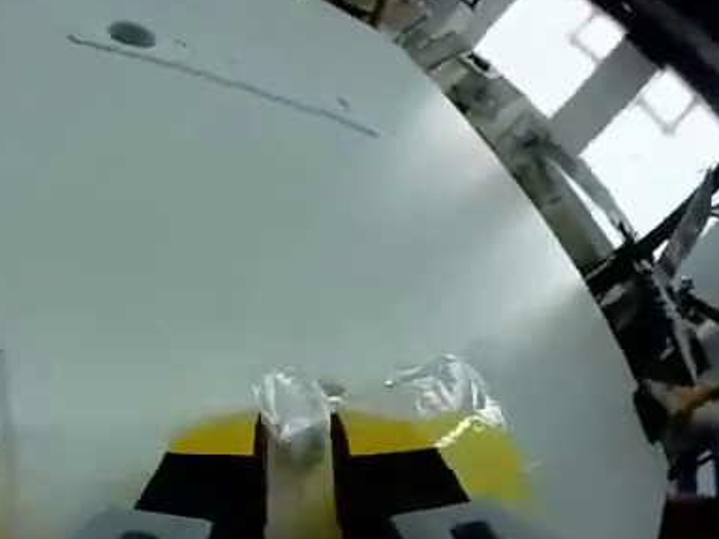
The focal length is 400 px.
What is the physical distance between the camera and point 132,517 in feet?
0.174

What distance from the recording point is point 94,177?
0.476 feet

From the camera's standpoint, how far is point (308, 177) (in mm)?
257

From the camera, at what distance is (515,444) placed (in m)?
0.232

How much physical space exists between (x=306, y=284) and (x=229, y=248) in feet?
0.139

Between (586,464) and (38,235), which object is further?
(586,464)

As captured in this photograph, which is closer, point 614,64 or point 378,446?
point 378,446

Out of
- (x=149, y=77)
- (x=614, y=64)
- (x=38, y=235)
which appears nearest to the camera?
(x=38, y=235)

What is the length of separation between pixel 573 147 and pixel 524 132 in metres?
0.648

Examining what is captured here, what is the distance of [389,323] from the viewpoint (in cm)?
22.1

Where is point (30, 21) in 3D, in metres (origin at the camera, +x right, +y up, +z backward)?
(-0.217, 0.165, -0.159)

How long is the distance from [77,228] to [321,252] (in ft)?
0.420

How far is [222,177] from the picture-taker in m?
0.201

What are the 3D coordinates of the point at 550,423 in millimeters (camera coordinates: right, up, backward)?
(157, -125, -277)

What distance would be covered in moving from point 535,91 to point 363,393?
5.315 meters

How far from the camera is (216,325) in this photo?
14.9 cm

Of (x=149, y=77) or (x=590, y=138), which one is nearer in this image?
(x=149, y=77)

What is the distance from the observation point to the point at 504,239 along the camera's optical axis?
450 millimetres

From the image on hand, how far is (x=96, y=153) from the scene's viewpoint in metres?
0.152

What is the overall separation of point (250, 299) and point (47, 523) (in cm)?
12.3

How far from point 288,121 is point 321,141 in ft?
0.103

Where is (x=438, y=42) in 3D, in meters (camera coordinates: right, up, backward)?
(0.775, 1.991, -3.105)

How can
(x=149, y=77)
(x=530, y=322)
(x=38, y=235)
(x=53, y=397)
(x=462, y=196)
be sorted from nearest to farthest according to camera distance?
1. (x=53, y=397)
2. (x=38, y=235)
3. (x=149, y=77)
4. (x=530, y=322)
5. (x=462, y=196)
